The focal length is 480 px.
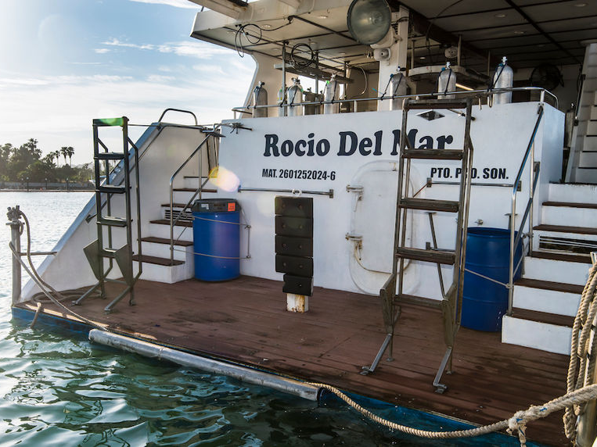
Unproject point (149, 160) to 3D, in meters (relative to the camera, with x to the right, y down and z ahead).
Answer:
(-2.34, -0.99, 7.55)

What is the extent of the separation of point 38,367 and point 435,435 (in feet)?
11.5

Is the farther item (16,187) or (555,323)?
(16,187)

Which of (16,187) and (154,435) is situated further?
(16,187)

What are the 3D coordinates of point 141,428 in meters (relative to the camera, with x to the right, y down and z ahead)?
(-1.07, 1.39, 3.27)

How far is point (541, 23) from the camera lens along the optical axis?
7426mm

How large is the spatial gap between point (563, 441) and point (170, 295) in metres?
4.58

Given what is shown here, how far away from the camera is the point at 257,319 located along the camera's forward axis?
199 inches

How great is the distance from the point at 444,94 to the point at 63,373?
4.50 m

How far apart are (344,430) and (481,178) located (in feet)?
11.0

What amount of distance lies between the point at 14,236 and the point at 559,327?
5843mm

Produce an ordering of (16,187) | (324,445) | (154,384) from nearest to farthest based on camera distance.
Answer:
(324,445)
(154,384)
(16,187)

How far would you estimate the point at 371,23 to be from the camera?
6492 millimetres

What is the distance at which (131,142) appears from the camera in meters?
5.52

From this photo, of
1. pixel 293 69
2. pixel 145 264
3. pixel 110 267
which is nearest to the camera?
pixel 110 267

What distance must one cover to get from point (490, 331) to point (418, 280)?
122 centimetres

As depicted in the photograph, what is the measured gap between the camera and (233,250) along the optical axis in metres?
6.78

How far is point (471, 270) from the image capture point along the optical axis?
445cm

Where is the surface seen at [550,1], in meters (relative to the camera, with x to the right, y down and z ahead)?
(3.43, -3.03, 6.42)

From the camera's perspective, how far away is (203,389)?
3.79m

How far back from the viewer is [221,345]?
4.30 meters

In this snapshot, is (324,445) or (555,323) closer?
(324,445)

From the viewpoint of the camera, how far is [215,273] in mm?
6669
